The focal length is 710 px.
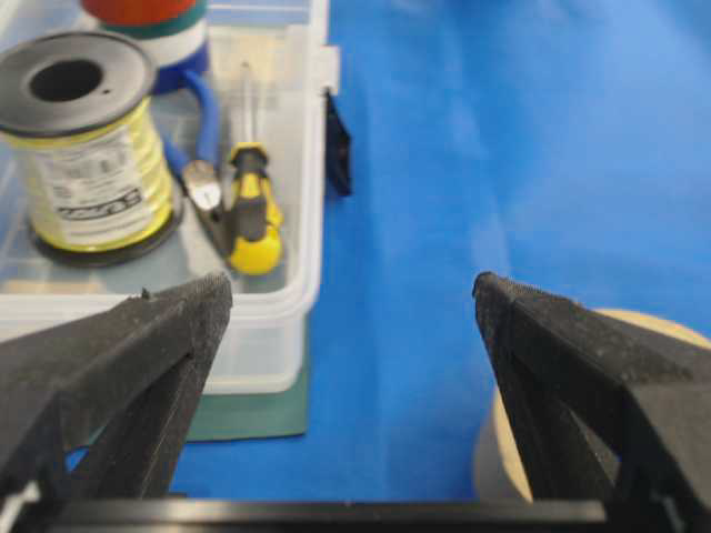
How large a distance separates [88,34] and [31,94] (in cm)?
4.9

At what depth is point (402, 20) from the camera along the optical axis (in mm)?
557

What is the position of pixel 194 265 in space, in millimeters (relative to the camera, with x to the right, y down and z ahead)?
(-80, 2, 382)

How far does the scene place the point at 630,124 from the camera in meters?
0.483

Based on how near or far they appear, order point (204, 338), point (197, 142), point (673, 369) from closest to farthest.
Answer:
point (673, 369) → point (204, 338) → point (197, 142)

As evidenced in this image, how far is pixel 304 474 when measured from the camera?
0.321 metres

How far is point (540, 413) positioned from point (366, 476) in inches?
7.93

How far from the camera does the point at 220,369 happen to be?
32.7 cm

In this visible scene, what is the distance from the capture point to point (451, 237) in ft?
1.354

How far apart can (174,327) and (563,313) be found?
2.76 inches

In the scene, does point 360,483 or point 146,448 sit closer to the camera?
point 146,448

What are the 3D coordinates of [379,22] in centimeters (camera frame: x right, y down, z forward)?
(2.9, -18.8, 55.3)

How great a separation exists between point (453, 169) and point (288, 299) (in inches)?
8.11

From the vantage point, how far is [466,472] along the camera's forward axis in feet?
1.058

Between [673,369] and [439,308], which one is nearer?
[673,369]

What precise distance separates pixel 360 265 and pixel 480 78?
19.8cm

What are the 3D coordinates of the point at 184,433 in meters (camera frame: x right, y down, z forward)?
(-0.031, 0.034, 0.140)

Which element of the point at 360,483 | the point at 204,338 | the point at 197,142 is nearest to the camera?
the point at 204,338

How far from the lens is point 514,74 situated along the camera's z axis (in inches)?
20.29

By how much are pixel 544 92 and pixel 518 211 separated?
12.3cm

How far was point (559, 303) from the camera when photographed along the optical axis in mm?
133

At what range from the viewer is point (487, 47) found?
0.537 meters

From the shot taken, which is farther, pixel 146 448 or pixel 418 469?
pixel 418 469
